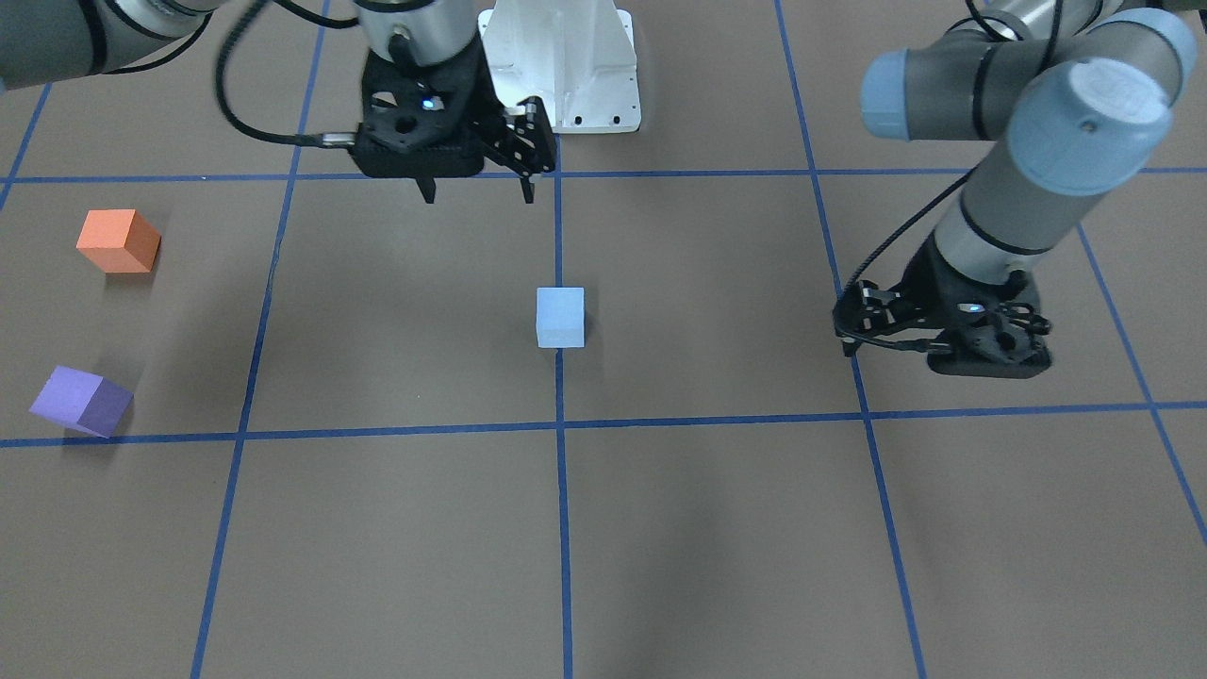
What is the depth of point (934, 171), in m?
1.03
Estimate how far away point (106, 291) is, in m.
0.88
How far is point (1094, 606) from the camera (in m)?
0.78
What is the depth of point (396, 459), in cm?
80.9
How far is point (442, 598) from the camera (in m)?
0.75
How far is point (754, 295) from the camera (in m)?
0.93
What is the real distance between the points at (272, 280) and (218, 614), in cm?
42.6
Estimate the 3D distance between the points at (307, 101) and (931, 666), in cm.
116.2
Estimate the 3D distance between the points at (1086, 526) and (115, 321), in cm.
127.7
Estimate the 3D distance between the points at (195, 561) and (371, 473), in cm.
21.1
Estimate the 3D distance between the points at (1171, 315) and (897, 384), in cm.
44.8
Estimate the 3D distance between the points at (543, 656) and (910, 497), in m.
0.49
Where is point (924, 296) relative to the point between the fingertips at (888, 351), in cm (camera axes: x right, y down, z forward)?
-2.5, -4.6, -12.5
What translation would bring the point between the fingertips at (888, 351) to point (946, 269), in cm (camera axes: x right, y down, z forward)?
-1.8, -6.6, -14.5
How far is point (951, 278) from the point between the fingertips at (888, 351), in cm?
16.1
